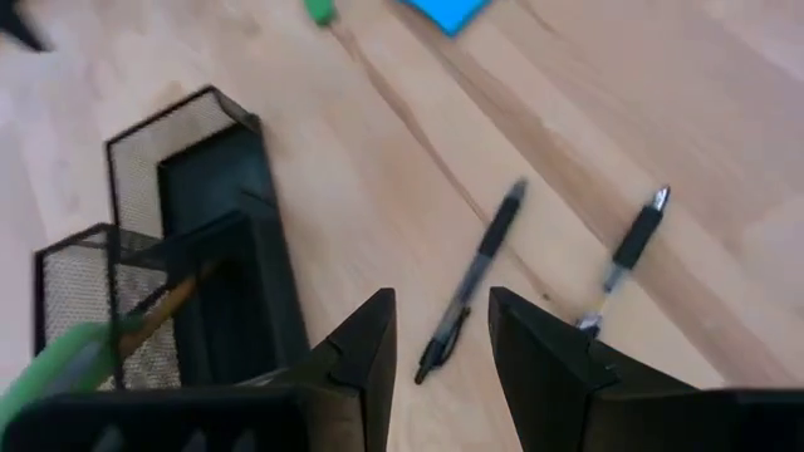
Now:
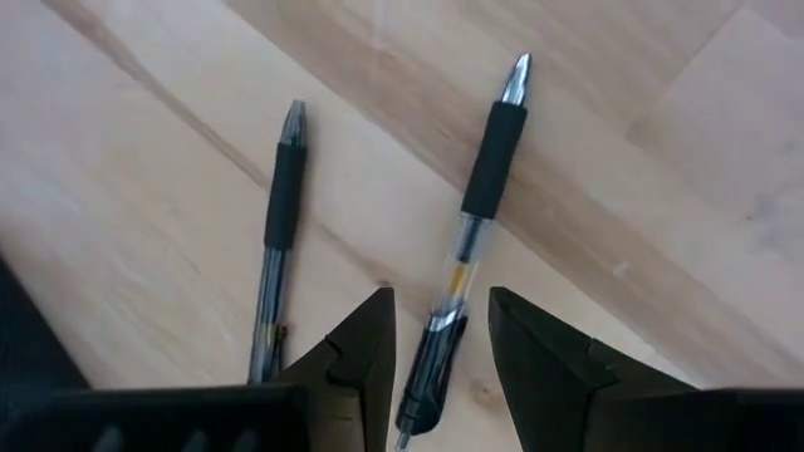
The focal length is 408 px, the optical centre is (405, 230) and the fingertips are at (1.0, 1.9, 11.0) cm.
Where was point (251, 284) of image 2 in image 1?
[454, 275]
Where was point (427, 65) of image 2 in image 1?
[606, 179]
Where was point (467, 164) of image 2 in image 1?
[619, 238]
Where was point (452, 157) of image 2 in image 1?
[610, 232]
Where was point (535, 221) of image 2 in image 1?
[657, 283]
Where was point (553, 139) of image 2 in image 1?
[676, 238]
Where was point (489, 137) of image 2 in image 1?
[636, 225]
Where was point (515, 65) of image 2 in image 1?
[659, 190]
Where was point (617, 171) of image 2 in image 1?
[714, 265]
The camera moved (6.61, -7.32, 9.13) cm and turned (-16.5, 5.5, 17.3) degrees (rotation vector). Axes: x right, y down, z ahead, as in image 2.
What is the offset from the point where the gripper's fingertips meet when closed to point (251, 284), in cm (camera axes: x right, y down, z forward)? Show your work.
In image 1: (454, 275)
Lens distortion: small
Without the rotation = (454, 275) rotated by (16.5, -5.5, -17.3) degrees = (409, 147)
Shift in x = 409 - 251 = 158 px
Pixels from centre = 409 - 405 = 4 px
Depth = (focal length * move right - pixels from centre * move ahead) / shift = (408 * 6.61 - 4 * 9.13) / 158 = (2696.88 - 36.52) / 158 = 2660.36 / 158 = 16.8 cm
Right of the camera = (x - centre x) * depth / focal length = (251 - 405) * 16.8 / 408 = -6.3 cm
Down from the camera = (y - centre y) * depth / focal length = (284 - 230) * 16.8 / 408 = 2.2 cm
Offset = (right, down, depth) - fingertips = (-6.3, 2.2, 16.8) - (1.0, 1.9, 11.0) = (-7.3, 0.3, 5.8) cm
Between the fingers? no
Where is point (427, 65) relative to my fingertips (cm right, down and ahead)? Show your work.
In image 1: (606, 179)
Lens distortion: small
Without the rotation = (606, 179) rotated by (16.5, -5.5, -17.3) degrees = (534, 1)
Shift in x = 534 - 427 = 107 px
Pixels from centre = 534 - 405 = 129 px
Depth = (focal length * move right - pixels from centre * move ahead) / shift = (408 * 6.61 - 129 * 9.13) / 107 = (2696.88 - 1177.77) / 107 = 1519.11 / 107 = 14.2 cm
Right of the camera = (x - centre x) * depth / focal length = (427 - 405) * 14.2 / 408 = 0.8 cm
Down from the camera = (y - centre y) * depth / focal length = (65 - 230) * 14.2 / 408 = -5.7 cm
Offset = (right, down, depth) - fingertips = (0.8, -5.7, 14.2) - (1.0, 1.9, 11.0) = (-0.2, -7.6, 3.2) cm
Between the fingers? no
